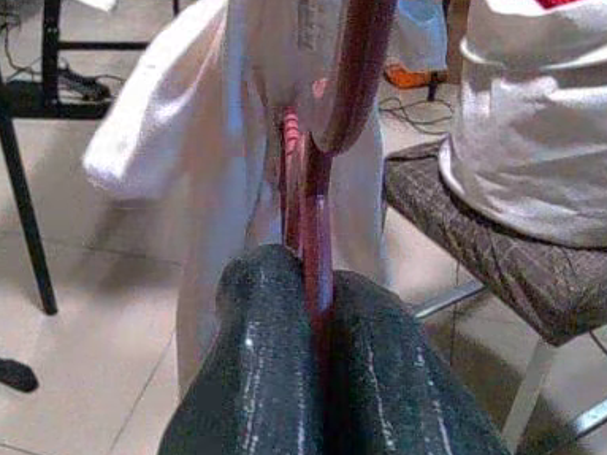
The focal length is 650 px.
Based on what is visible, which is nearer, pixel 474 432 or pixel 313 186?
pixel 474 432

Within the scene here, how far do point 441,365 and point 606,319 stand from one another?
885mm

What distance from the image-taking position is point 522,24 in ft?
2.536

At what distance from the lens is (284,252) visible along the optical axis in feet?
0.293

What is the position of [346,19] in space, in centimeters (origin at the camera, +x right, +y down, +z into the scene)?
(0.4, -2.1, 6.6)

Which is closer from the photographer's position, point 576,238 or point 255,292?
point 255,292

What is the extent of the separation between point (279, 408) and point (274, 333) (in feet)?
0.034

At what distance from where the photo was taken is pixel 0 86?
992 mm

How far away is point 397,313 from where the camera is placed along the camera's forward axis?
0.079m

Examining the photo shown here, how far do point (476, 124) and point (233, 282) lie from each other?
33.63 inches

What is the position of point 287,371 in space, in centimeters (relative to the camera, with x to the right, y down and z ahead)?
(-0.2, 1.5, 6.6)

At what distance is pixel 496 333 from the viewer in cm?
131.3

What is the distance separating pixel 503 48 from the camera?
2.651ft

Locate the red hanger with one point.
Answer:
(351, 29)

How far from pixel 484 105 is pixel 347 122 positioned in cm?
84.1

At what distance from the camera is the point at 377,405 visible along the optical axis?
0.064 metres

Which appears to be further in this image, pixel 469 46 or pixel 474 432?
pixel 469 46

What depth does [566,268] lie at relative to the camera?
0.863 meters
